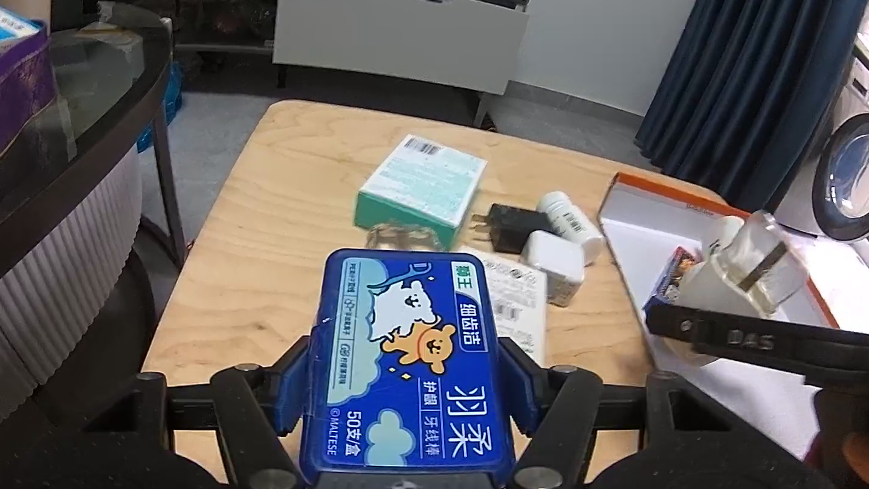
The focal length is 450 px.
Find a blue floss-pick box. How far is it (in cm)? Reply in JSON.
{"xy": [409, 356], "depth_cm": 12.9}
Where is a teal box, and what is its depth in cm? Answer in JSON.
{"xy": [422, 190], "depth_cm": 31.2}
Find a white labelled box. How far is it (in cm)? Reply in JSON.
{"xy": [515, 303], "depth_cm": 25.5}
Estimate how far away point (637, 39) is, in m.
1.418
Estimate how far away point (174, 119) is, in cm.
108.3
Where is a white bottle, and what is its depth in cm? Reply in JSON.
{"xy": [569, 217], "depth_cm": 32.7}
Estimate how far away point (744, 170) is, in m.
1.061
